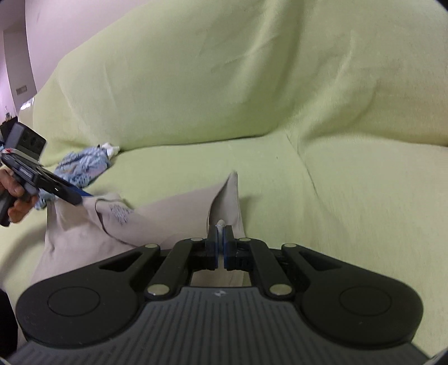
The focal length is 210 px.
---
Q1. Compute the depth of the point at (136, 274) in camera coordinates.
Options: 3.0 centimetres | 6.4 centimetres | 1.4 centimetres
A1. 6.4 centimetres

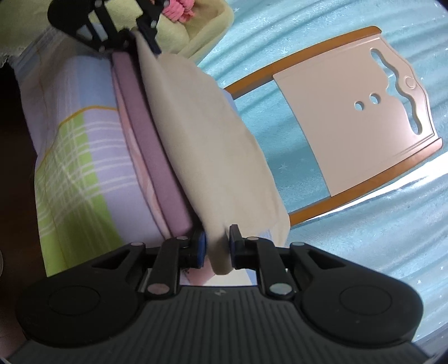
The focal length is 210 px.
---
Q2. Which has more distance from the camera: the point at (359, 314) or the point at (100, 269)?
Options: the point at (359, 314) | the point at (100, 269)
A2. the point at (100, 269)

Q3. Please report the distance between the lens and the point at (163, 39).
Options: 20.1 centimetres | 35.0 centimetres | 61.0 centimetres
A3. 35.0 centimetres

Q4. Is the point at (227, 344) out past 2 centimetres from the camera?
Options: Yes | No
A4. Yes

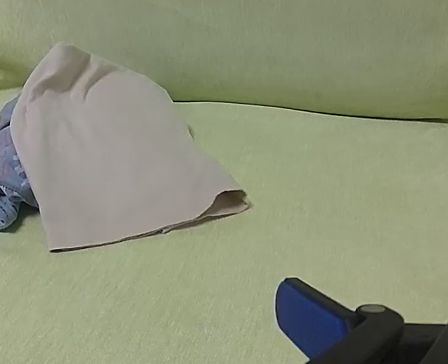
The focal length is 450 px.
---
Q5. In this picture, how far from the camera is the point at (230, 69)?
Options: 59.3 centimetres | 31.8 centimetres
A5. 59.3 centimetres

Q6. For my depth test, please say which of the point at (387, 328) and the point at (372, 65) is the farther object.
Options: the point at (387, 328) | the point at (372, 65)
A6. the point at (372, 65)

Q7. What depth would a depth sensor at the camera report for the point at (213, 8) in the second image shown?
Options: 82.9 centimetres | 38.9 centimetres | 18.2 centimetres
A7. 38.9 centimetres

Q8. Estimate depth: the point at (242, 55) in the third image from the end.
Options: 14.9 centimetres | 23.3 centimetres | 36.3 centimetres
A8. 36.3 centimetres

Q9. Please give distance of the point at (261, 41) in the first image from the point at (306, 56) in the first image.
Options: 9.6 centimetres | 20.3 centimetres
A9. 9.6 centimetres

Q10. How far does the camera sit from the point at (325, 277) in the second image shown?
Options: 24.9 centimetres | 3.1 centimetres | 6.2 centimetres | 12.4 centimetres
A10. 6.2 centimetres

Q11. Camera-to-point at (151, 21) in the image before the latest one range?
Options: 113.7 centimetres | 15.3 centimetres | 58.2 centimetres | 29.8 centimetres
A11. 15.3 centimetres

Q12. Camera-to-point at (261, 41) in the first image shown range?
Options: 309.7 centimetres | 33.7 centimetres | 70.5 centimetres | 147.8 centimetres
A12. 33.7 centimetres

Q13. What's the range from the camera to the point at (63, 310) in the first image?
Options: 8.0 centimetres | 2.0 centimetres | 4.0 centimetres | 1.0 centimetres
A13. 4.0 centimetres

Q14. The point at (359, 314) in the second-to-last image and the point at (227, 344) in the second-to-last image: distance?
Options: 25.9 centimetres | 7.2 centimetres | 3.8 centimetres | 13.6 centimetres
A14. 3.8 centimetres

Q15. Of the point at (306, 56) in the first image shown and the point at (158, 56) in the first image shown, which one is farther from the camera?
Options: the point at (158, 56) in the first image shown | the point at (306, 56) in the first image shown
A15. the point at (158, 56) in the first image shown

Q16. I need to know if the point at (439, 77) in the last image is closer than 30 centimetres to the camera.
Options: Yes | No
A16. No

